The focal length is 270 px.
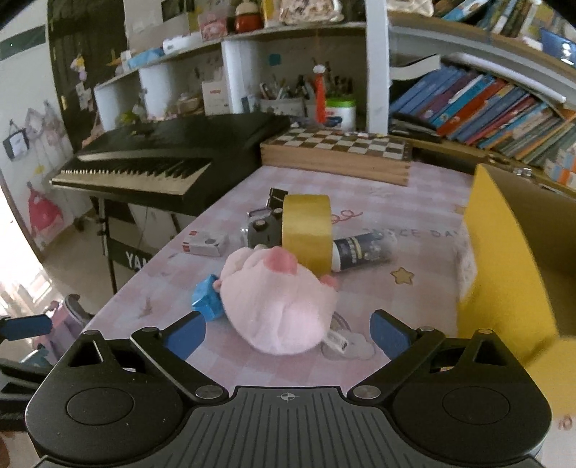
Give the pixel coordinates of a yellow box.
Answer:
[504, 274]

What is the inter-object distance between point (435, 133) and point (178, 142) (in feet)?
2.04

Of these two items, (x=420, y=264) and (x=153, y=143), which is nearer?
(x=420, y=264)

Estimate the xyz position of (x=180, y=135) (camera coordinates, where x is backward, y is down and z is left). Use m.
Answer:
(-0.633, -0.305, 0.290)

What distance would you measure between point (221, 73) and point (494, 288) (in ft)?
2.87

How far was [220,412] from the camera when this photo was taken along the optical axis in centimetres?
4.8

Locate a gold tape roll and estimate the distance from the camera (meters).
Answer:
[308,230], 0.223 meters

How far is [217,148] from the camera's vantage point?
1.730 feet

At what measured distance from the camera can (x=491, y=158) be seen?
39.8 centimetres

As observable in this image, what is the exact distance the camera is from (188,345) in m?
0.11

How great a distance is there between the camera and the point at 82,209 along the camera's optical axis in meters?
1.90

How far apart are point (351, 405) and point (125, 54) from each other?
1228mm

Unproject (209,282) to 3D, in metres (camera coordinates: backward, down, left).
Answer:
(-0.242, 0.031, 0.074)

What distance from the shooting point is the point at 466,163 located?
48.7cm

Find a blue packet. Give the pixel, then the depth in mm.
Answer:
(205, 299), 232 mm

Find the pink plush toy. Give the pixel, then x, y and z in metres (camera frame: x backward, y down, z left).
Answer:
(277, 302), at (-0.167, 0.034, 0.007)

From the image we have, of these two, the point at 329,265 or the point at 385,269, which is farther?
the point at 385,269

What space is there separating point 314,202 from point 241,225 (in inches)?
6.09

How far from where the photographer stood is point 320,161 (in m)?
0.47

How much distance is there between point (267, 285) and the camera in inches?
6.67

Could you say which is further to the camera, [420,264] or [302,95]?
[302,95]
